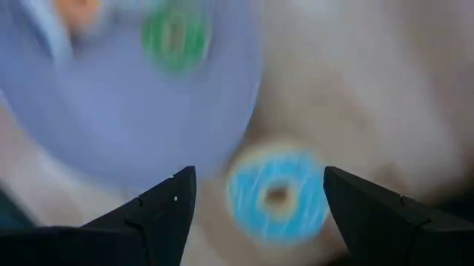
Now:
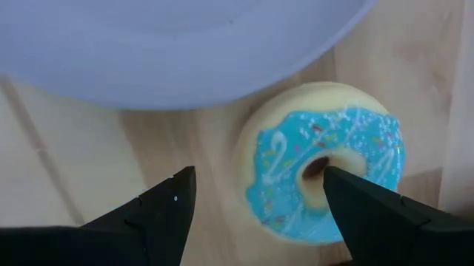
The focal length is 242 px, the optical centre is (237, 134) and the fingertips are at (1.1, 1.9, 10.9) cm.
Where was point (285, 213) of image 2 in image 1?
[258, 224]
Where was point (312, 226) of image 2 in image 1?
[279, 231]
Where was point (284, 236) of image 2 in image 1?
[266, 239]
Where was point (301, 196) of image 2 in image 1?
[263, 212]
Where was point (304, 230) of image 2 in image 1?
[275, 232]
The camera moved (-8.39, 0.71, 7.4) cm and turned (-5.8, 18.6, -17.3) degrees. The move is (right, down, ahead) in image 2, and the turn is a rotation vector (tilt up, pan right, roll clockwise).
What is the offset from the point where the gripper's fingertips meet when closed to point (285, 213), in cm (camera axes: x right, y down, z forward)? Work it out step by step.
In image 1: (258, 224)
Lens distortion: small
Without the rotation = (258, 224) rotated by (5.8, -18.6, 17.3) degrees = (155, 191)
Shift in x = 155 - 285 = -130 px
Pixels from centre = 155 - 237 = -82 px
Depth = (focal length × move right - pixels from centre × move ahead) / shift = (242 × (-8.39) - (-82) × 7.4) / (-130) = (-2030.38 - (-606.8)) / (-130) = -1423.58 / (-130) = 11.0 cm
Right of the camera = (x - centre x) × depth / focal length = (285 - 237) × 11.0 / 242 = 2.2 cm
Down from the camera = (y - centre y) × depth / focal length = (213 - 134) × 11.0 / 242 = 3.6 cm
Offset = (right, down, depth) - fingertips = (2.2, 3.6, 11.0) - (1.1, 1.9, 10.9) = (1.1, 1.7, 0.1) cm
Between the fingers? maybe
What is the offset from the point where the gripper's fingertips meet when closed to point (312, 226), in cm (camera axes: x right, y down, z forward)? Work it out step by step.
In image 1: (279, 231)
Lens distortion: small
Without the rotation = (279, 231) rotated by (5.8, -18.6, 17.3) degrees = (174, 201)
Shift in x = 174 - 312 = -138 px
Pixels from centre = 174 - 237 = -63 px
Depth = (focal length × move right - pixels from centre × move ahead) / shift = (242 × (-8.39) - (-63) × 7.4) / (-138) = (-2030.38 - (-466.2)) / (-138) = -1564.18 / (-138) = 11.3 cm
Right of the camera = (x - centre x) × depth / focal length = (312 - 237) × 11.3 / 242 = 3.5 cm
Down from the camera = (y - centre y) × depth / focal length = (226 - 134) × 11.3 / 242 = 4.3 cm
Offset = (right, down, depth) - fingertips = (3.5, 4.3, 11.3) - (1.1, 1.9, 10.9) = (2.4, 2.4, 0.4) cm
Between the fingers? no
